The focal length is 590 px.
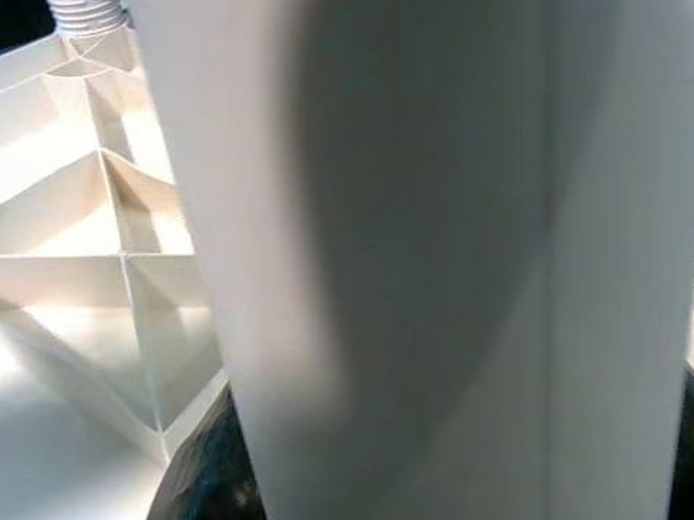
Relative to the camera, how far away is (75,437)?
20.1 centimetres

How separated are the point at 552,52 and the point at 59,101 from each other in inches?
15.02

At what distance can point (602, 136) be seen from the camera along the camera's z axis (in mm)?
41

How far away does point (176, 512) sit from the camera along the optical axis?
0.200ft

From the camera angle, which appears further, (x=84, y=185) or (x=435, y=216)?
(x=84, y=185)

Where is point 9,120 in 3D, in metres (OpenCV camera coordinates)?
(-0.200, -0.083, 0.354)

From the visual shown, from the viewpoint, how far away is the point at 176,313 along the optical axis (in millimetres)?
240

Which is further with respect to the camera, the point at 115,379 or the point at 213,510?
the point at 115,379

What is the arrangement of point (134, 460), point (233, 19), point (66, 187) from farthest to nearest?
point (66, 187), point (134, 460), point (233, 19)

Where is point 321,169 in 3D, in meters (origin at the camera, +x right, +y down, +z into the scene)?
(-0.002, -0.007, 0.043)

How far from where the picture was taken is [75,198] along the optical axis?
0.972 ft

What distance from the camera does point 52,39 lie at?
1.302 feet

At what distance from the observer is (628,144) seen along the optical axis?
42mm

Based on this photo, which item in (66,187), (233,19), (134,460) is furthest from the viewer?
(66,187)

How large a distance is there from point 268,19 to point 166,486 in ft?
0.169

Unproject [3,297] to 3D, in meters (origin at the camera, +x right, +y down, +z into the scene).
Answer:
(-0.143, 0.015, 0.251)

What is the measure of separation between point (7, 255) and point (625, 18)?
267 millimetres

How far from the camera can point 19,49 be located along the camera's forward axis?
1.282ft

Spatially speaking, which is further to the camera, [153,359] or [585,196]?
[153,359]

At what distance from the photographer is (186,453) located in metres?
0.068

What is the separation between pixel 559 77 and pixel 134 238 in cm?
26.9

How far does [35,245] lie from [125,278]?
0.066 meters

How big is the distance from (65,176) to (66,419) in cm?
14.2
